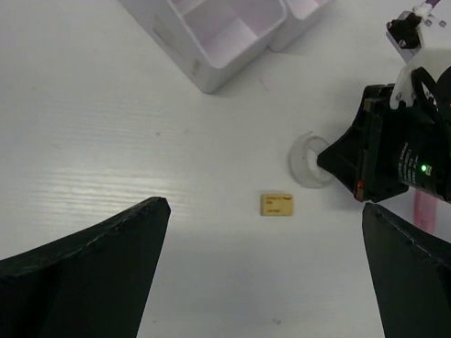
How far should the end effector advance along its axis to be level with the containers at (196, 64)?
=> about 19.7 centimetres
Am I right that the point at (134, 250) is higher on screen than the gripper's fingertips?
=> no
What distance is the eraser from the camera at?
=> about 37.0 centimetres
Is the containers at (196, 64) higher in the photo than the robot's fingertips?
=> yes
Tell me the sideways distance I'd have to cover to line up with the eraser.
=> right 0.5 centimetres
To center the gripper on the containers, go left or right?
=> left
